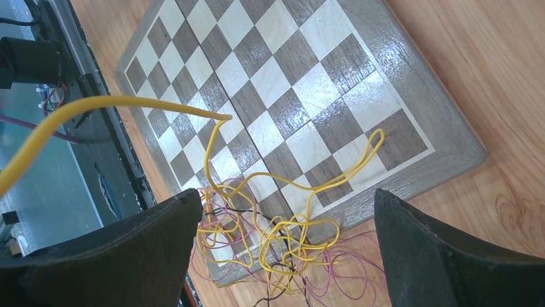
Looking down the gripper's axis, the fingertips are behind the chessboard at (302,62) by 4.7 in.
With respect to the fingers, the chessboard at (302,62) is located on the right.
